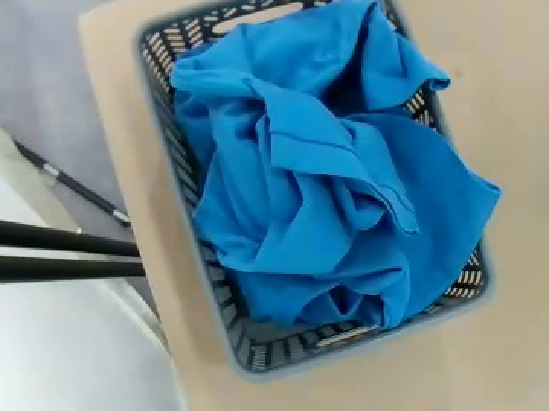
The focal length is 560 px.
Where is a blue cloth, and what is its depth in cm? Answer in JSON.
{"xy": [340, 209], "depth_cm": 38.4}
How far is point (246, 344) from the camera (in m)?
0.49
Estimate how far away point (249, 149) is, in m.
0.37
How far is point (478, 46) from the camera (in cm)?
54.8
